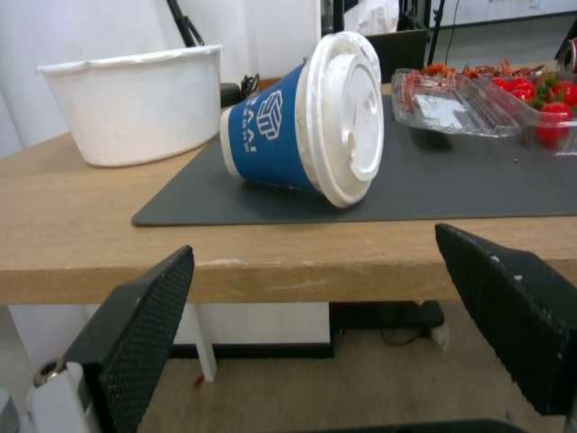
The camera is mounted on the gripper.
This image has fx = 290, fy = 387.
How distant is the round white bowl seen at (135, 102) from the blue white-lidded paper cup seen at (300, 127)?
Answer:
237 millimeters
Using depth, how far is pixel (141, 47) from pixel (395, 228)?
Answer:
827 millimeters
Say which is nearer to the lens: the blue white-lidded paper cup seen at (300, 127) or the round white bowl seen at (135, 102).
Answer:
the blue white-lidded paper cup
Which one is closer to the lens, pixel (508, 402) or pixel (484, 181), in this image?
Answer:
pixel (484, 181)
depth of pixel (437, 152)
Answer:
294 millimeters
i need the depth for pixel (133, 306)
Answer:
83 millimeters
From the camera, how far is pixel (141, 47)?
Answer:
782 millimeters
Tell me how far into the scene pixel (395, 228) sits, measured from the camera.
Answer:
197 millimeters
